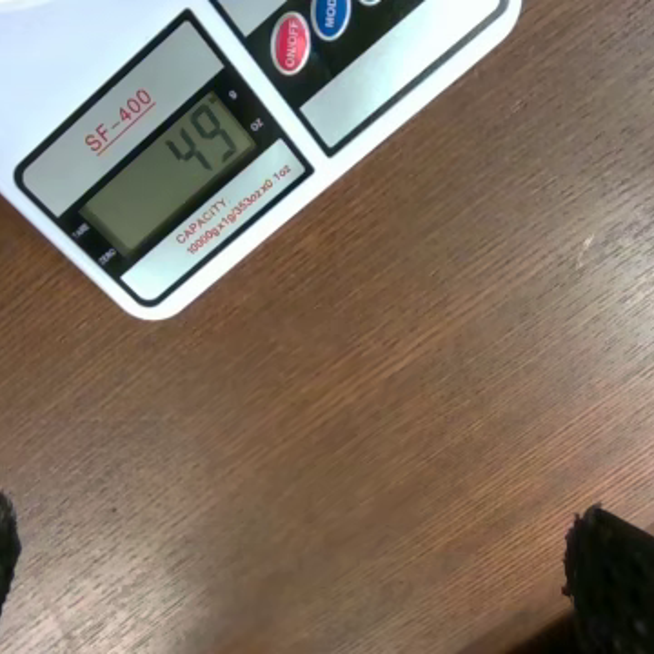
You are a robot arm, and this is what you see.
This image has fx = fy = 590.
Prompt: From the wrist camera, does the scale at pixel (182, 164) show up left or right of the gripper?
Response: Left.

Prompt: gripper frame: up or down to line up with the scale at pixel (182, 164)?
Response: Up.

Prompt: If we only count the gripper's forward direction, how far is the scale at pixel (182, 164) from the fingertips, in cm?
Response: 10.4 cm.

